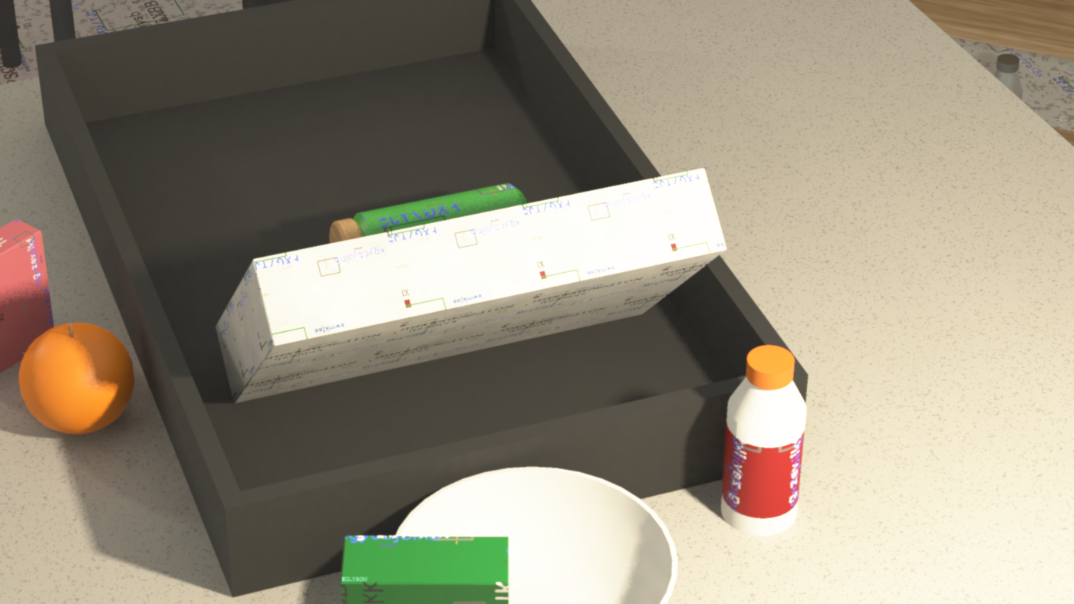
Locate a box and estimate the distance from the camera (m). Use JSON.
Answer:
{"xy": [465, 283], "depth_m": 1.612}

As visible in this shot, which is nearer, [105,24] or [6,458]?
[6,458]

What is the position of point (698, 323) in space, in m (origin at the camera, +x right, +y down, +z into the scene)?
(0.117, 0.015, 1.817)

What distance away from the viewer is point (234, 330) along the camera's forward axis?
1699 millimetres

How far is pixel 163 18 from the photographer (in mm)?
3783

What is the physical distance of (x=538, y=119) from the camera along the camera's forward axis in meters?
2.065

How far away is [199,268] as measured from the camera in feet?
6.207

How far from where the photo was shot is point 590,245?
163.9cm

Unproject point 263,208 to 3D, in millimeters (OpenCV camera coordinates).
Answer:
(-213, -73, 1957)

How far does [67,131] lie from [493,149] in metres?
0.340

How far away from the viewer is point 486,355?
5.933 feet

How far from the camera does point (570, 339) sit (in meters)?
1.824

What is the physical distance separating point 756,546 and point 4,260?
558mm

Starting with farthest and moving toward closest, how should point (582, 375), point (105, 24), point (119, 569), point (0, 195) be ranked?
1. point (105, 24)
2. point (0, 195)
3. point (582, 375)
4. point (119, 569)

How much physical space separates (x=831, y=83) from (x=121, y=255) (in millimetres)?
657

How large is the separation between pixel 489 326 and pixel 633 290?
10.2 cm

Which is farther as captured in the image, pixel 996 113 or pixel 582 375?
pixel 996 113

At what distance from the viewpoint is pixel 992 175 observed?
2.008 m
